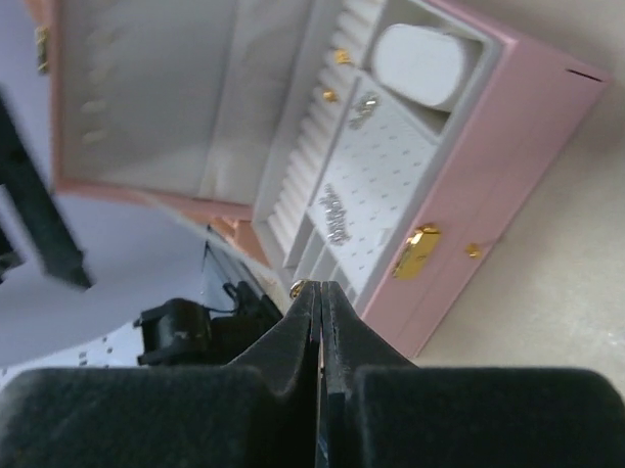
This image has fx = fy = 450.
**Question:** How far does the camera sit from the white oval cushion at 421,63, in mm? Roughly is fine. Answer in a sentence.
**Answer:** The white oval cushion at 421,63 lies at roughly 216 millimeters from the camera.

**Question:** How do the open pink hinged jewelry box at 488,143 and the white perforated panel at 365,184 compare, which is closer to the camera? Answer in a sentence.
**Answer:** Between the open pink hinged jewelry box at 488,143 and the white perforated panel at 365,184, the one closer to the camera is the open pink hinged jewelry box.

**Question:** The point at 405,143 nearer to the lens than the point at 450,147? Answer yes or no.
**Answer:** no

